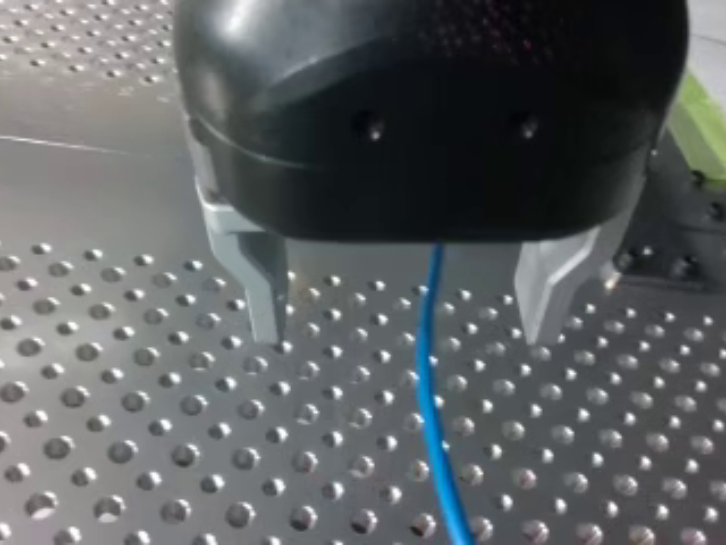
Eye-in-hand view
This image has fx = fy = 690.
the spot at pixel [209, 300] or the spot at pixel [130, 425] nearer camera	spot at pixel [130, 425]
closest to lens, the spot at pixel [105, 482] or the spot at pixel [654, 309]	spot at pixel [105, 482]
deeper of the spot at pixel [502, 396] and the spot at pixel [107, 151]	spot at pixel [107, 151]
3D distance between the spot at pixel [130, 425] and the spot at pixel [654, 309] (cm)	23.9
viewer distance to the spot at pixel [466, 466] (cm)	24.9
